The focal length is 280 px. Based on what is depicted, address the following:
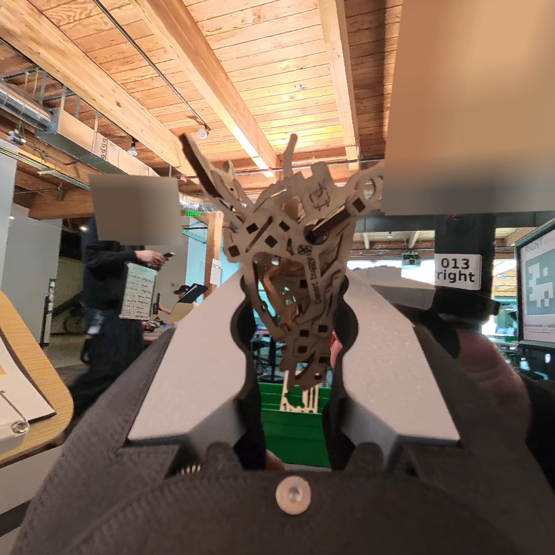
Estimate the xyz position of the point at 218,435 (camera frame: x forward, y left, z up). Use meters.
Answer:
(0.065, 0.013, -0.037)

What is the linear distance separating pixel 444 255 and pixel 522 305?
76.3 cm

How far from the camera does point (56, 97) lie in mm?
3693

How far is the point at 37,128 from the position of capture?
10.169 ft

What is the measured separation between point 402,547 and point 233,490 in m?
0.028

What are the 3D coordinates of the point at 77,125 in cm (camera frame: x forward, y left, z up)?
(326.5, 206.1, 156.6)

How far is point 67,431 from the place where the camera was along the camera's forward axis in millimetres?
1908

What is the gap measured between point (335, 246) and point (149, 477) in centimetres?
9.4

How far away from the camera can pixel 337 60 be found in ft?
8.017

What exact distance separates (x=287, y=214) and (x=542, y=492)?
0.105 meters

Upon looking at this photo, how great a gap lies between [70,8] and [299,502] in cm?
389.2

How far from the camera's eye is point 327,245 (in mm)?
113

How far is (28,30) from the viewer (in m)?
2.674

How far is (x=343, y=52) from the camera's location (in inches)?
92.96

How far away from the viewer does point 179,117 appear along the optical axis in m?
3.926

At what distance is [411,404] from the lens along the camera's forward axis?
6.4 cm

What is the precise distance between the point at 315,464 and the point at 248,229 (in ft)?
1.825

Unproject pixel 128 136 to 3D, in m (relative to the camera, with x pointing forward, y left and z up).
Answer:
(4.472, 2.127, 2.020)
